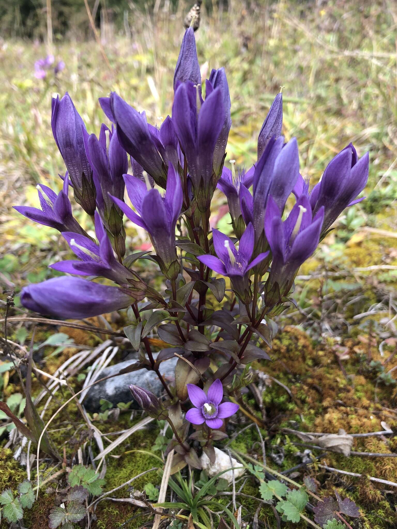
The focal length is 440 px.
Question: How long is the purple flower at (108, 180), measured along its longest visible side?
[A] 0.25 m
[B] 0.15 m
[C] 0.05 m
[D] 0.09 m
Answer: C

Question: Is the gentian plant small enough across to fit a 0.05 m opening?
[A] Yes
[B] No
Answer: B

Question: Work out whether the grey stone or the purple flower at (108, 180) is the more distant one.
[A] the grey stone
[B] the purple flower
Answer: A

